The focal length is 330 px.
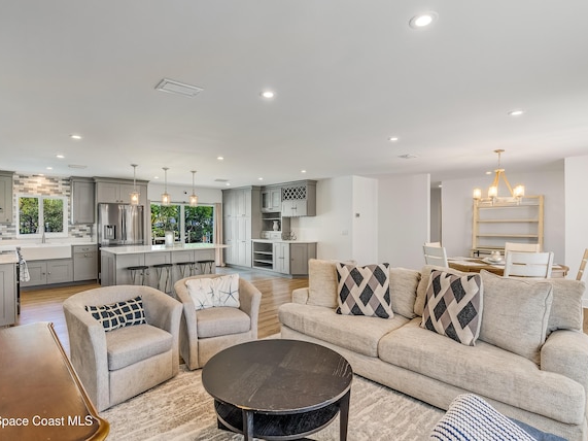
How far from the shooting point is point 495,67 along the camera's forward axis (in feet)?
7.61

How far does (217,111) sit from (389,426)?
2.92m

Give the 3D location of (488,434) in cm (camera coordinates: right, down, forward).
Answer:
(61, 67, 107)

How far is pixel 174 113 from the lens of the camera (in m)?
3.18

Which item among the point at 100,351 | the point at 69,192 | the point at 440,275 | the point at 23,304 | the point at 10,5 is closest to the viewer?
the point at 10,5

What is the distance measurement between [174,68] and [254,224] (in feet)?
23.6

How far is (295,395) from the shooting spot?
173cm

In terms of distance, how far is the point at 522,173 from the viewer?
7.30m

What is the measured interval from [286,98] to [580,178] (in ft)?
17.4

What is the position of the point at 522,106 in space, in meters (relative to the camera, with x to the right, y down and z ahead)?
(2.07, -1.04, 3.08)

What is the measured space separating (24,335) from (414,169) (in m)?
6.50

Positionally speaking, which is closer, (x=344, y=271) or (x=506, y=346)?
(x=506, y=346)

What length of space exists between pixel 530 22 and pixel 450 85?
79 cm

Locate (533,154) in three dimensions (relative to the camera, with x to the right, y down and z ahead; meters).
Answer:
(3.64, -1.01, 5.15)

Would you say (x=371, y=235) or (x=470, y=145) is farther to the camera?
(x=371, y=235)

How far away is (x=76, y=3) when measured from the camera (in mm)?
1556

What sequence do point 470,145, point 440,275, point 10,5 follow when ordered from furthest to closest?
1. point 470,145
2. point 440,275
3. point 10,5

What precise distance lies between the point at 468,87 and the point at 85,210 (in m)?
7.84

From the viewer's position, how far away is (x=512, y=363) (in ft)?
7.27

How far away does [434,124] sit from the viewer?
3611 millimetres

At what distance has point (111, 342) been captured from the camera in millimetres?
2481

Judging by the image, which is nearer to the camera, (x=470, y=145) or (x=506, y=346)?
(x=506, y=346)

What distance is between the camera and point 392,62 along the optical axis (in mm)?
2227
